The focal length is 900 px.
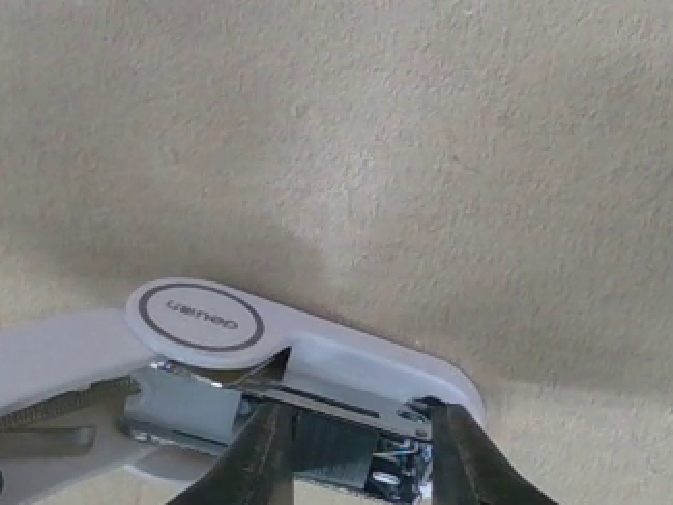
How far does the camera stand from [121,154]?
0.160 metres

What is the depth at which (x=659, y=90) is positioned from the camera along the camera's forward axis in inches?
5.27

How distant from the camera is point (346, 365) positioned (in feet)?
0.509

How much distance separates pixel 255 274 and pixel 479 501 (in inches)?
3.03

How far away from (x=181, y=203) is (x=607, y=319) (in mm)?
77

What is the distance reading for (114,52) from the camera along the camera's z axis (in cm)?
15.2

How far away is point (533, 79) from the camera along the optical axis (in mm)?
138

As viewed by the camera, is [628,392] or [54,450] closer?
[54,450]

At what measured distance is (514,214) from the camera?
147mm

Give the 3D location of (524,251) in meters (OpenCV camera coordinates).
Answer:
(0.031, 0.000, 0.150)

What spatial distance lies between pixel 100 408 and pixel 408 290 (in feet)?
0.183

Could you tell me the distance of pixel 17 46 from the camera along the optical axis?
0.156 metres

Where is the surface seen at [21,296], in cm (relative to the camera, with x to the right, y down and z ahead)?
(-6.1, 0.9, 17.8)

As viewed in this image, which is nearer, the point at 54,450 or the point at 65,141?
the point at 54,450

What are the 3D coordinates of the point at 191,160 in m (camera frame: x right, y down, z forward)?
(-0.025, -0.015, 0.157)

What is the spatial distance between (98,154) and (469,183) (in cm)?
6.5

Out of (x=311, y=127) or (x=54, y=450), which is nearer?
(x=54, y=450)

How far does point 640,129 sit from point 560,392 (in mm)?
49

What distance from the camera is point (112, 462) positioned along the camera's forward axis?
0.139 metres

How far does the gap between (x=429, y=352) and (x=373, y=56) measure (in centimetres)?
5.3

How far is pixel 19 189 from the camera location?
168 mm
